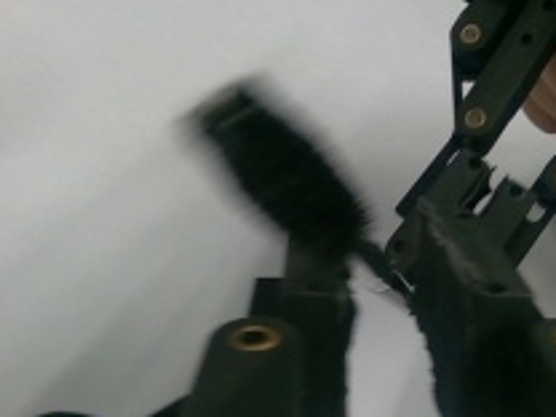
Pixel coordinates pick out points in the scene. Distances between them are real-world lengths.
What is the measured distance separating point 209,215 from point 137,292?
0.161ft

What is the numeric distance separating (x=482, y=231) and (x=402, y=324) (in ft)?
0.49

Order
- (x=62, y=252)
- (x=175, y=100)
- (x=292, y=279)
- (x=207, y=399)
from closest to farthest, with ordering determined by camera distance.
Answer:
(x=207, y=399)
(x=292, y=279)
(x=62, y=252)
(x=175, y=100)

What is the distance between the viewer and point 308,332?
8.1 cm

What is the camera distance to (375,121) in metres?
0.33

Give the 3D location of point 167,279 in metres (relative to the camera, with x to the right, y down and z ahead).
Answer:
(-0.040, 0.026, 0.216)

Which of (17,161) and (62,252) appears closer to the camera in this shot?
(62,252)

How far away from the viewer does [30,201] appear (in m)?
0.22

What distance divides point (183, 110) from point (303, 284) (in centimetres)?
21.3

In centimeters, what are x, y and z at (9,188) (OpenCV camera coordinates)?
(-9.8, -0.7, 22.3)

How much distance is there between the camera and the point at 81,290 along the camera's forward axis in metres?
0.20

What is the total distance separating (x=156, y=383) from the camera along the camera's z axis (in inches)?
7.42

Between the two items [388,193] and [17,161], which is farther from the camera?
[388,193]

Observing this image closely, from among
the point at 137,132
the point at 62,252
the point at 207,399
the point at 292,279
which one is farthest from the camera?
the point at 137,132

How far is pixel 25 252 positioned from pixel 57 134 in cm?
6.2

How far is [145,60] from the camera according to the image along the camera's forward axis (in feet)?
0.99

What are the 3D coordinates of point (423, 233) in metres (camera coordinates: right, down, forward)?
(0.027, 0.005, 0.104)

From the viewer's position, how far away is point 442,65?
40.7cm

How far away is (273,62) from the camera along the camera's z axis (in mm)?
339

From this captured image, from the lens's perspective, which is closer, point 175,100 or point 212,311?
point 212,311

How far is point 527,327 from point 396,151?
253mm

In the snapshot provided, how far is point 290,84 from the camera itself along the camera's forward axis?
0.33m

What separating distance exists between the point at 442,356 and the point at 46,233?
16.9cm
